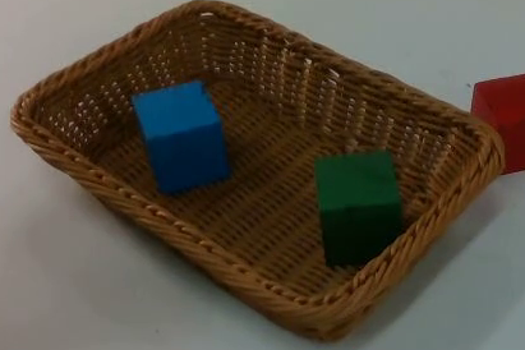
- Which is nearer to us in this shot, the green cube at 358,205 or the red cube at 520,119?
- The green cube is the nearer one.
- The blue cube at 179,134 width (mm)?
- About 50 mm across.
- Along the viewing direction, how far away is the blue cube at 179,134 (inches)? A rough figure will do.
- Roughly 20 in.
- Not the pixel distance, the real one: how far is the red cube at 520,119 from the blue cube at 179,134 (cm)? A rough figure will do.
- It's about 23 cm.
